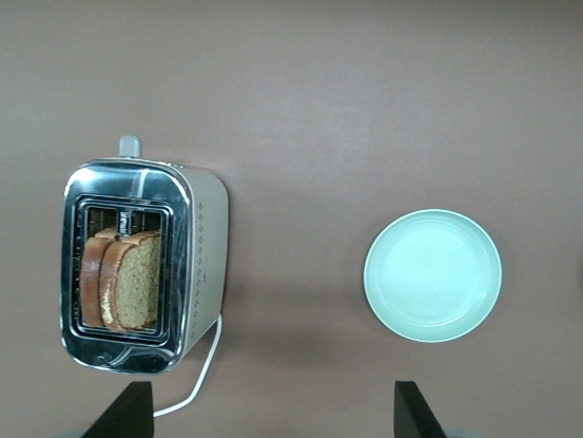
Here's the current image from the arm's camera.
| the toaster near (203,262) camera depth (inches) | 20.3 |
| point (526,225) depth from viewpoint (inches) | 23.4 |
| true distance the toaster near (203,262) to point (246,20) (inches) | 14.4 |
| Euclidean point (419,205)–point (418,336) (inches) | 7.8 |
